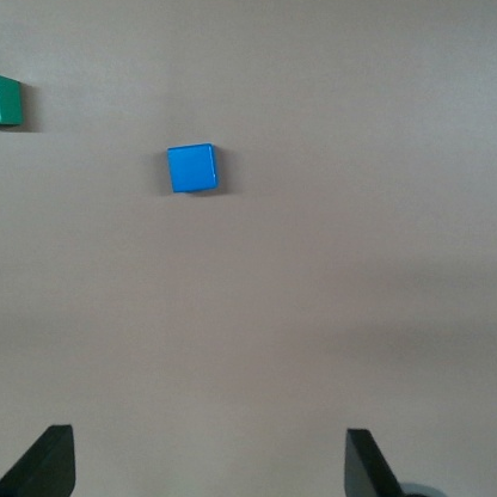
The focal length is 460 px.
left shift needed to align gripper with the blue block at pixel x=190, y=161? yep
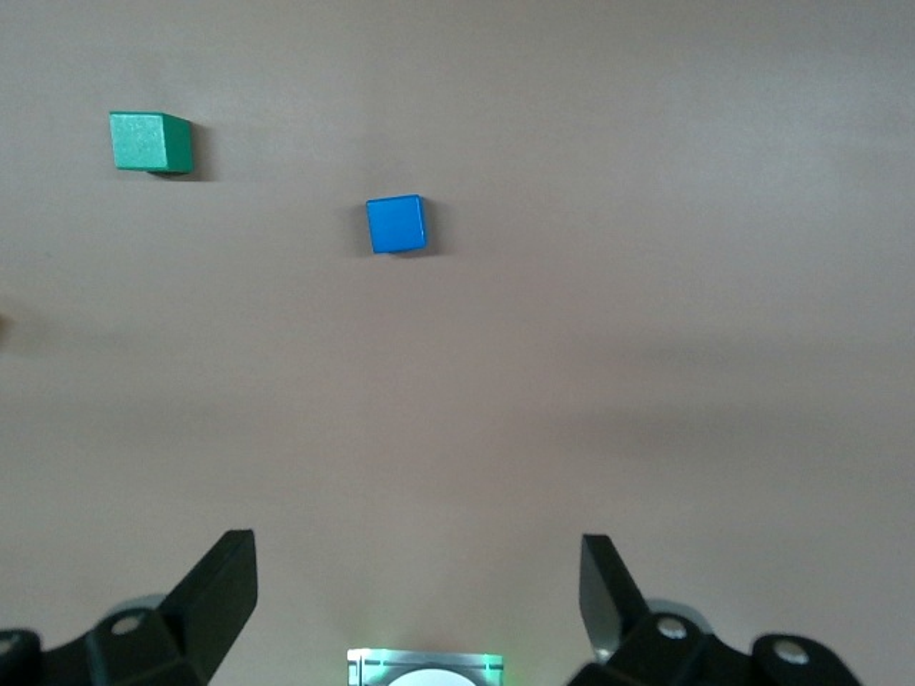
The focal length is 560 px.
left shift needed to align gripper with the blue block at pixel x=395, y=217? yep
